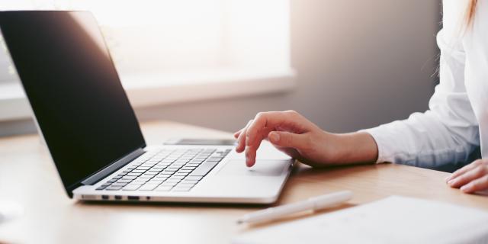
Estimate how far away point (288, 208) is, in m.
0.61
